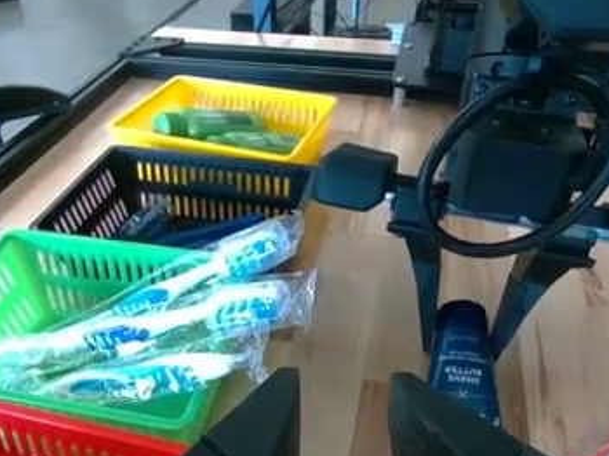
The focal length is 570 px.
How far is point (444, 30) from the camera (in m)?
0.57
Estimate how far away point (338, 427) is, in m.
0.29
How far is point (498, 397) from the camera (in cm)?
30.3
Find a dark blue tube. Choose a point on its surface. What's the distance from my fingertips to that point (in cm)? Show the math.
Where the fingertips would meet: at (346, 407), depth ≈ 11.0 cm
Dark blue tube: at (461, 371), depth ≈ 28.5 cm
Ahead = object depth - fingertip depth = 28.5 - 11.0 = 17.5 cm
Right of the fingertips ≈ 7.5 cm
Down from the fingertips ≈ 1.3 cm
Straight-line distance = √(ahead² + right² + down²) = √(17.5² + 7.5² + 1.3²) = 19.1 cm
